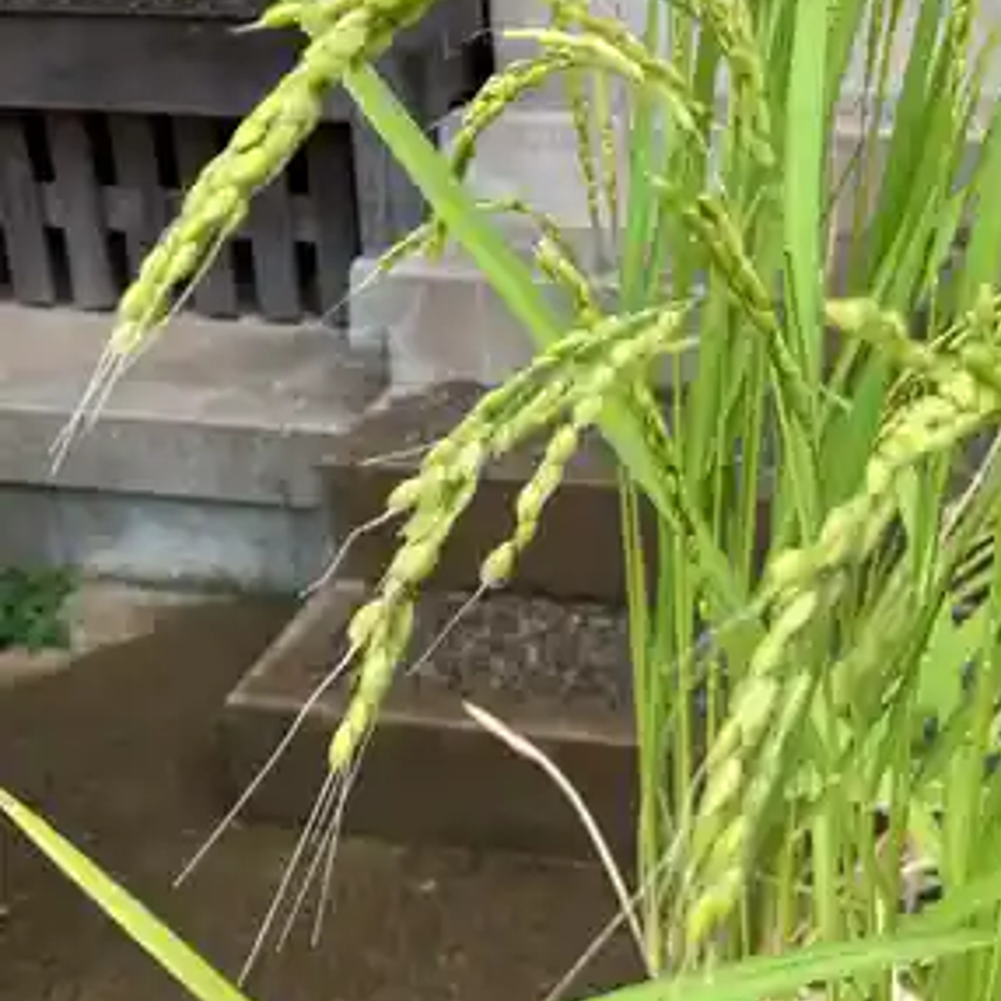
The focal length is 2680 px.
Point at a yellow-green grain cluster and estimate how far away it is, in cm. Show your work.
Location: (792, 631)
Endpoints: (687, 932), (960, 372)
Apparent size = √((960 − 687)² + (932 − 372)²) = 623 px
Actual size ≈ 17.7 cm
Distance = focal length × actual size / apparent size = 2680 × 17.7 / 623 = 76.1 cm
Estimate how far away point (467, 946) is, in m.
1.77
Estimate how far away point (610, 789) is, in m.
1.82
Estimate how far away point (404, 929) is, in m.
1.79
